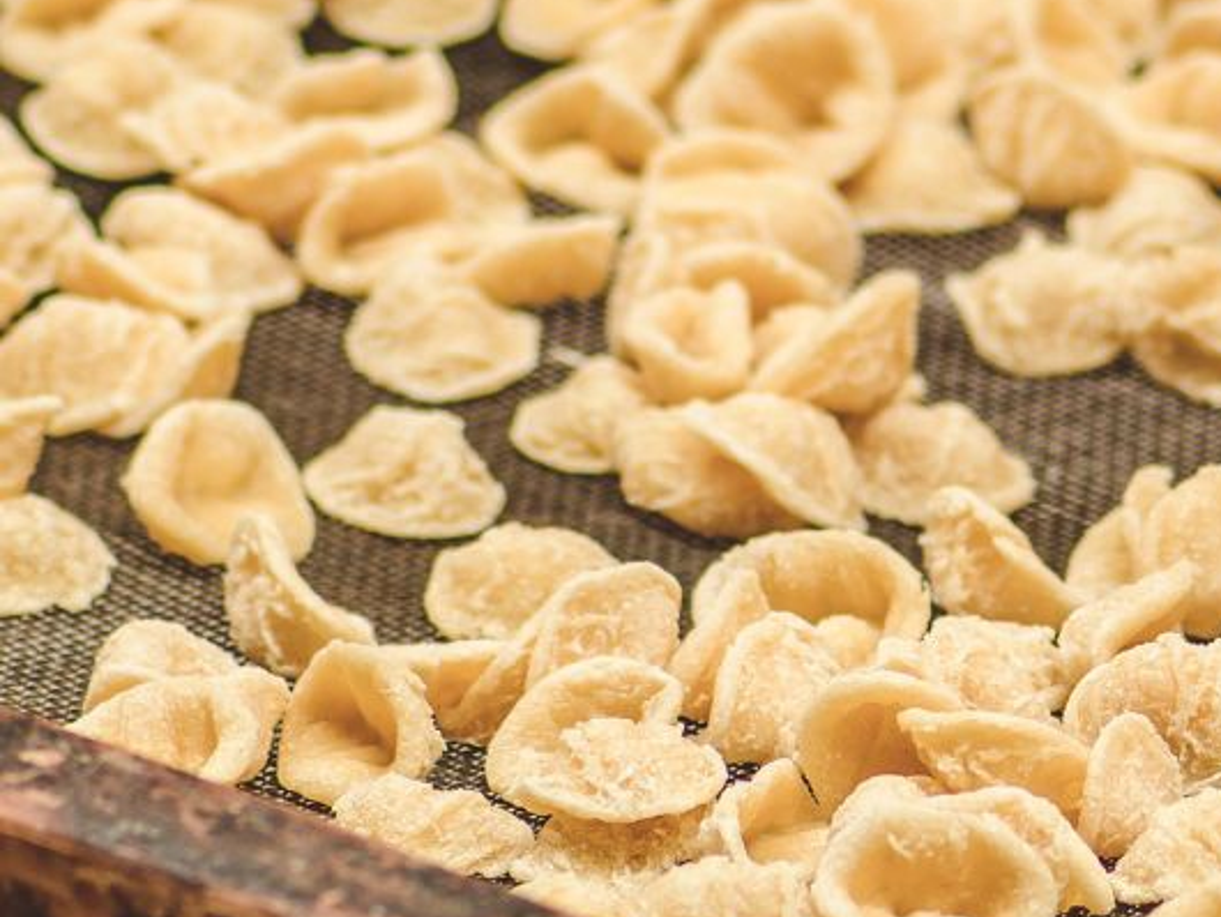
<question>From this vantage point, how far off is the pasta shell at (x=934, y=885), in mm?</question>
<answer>476 mm.</answer>
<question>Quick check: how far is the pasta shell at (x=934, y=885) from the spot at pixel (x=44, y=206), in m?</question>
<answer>0.140 m.</answer>
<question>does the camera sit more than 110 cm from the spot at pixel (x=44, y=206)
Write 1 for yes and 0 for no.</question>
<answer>0</answer>
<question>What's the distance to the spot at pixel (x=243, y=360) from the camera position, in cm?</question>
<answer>55.7 cm.</answer>
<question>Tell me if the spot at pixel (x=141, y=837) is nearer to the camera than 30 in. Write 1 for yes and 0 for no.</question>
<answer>1</answer>
